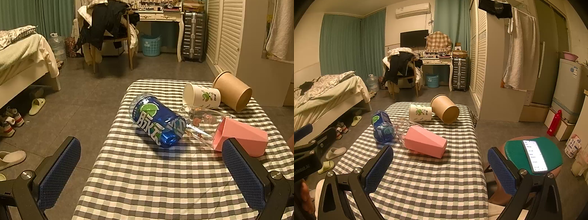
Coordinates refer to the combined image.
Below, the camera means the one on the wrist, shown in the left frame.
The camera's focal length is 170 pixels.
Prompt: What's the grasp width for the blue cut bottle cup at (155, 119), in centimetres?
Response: About 6.2 centimetres

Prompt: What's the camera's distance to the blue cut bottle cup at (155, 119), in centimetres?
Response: About 29.9 centimetres

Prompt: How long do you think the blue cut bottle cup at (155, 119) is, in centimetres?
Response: About 12.3 centimetres

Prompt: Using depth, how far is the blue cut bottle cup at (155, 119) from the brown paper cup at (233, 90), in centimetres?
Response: About 22.7 centimetres

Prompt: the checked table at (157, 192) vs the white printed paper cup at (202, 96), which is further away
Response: The white printed paper cup

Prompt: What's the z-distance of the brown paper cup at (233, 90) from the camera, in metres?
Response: About 0.399 metres

